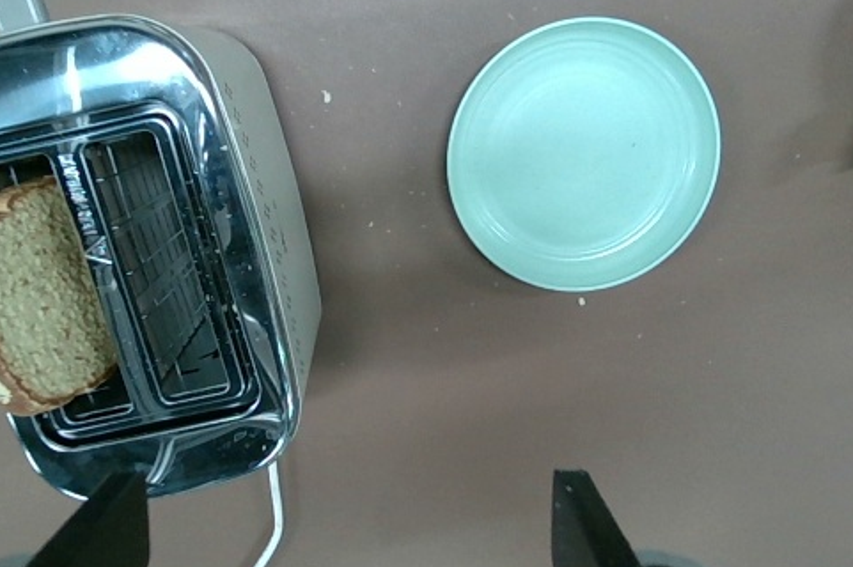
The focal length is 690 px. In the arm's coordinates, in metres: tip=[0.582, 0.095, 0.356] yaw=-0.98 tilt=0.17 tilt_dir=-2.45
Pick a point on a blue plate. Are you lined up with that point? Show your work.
Blue plate: at (586, 156)
Spot straight below the gripper: (373, 182)
Offset right in the picture ≈ 0.160 m
Offset up in the picture ≈ 0.017 m
Picture right, in the arm's axes = (cos(yaw), sin(yaw)) = (cos(-0.98), sin(-0.98)) = (0.557, -0.830)
Picture up, in the arm's axes = (-sin(yaw), cos(yaw)) = (0.830, 0.557)
Move = offset right · picture right + offset up · picture up = 0.160 · (0.557, -0.830) + 0.017 · (0.830, 0.557) = (0.103, -0.123) m
Goal = tip + move = (0.582, 0.095) + (0.103, -0.123) = (0.685, -0.028) m
Distance to move = √(0.103² + (-0.123)²) = 0.160 m
Lined up (within 0.02 m)? 0.160 ≥ 0.02, so no
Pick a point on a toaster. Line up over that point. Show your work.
Toaster: at (151, 121)
Spot straight below the gripper: (373, 182)
Offset right in the picture ≈ -0.099 m
Offset up in the picture ≈ 0.069 m
Picture right, in the arm's axes = (cos(yaw), sin(yaw)) = (cos(-0.98), sin(-0.98)) = (0.557, -0.830)
Picture up, in the arm's axes = (-sin(yaw), cos(yaw)) = (0.830, 0.557)
Move = offset right · picture right + offset up · picture up = -0.099 · (0.557, -0.830) + 0.069 · (0.830, 0.557) = (0.002, 0.121) m
Goal = tip + move = (0.582, 0.095) + (0.002, 0.121) = (0.584, 0.216) m
Distance to move = √(0.002² + 0.121²) = 0.121 m
Lined up before the move (within 0.02 m)? 0.121 ≥ 0.02, so no
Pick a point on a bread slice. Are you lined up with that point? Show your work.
Bread slice: at (18, 296)
Spot straight below the gripper: (373, 182)
Offset right in the picture ≈ -0.159 m
Offset up in the picture ≈ -0.007 m
Picture right, in the arm's axes = (cos(yaw), sin(yaw)) = (cos(-0.98), sin(-0.98)) = (0.557, -0.830)
Picture up, in the arm's axes = (-sin(yaw), cos(yaw)) = (0.830, 0.557)
Move = offset right · picture right + offset up · picture up = -0.159 · (0.557, -0.830) + (-0.007) · (0.830, 0.557) = (-0.094, 0.128) m
Goal = tip + move = (0.582, 0.095) + (-0.094, 0.128) = (0.488, 0.223) m
Distance to move = √((-0.094)² + 0.128²) = 0.159 m
Lined up (within 0.02 m)? 0.159 ≥ 0.02, so no
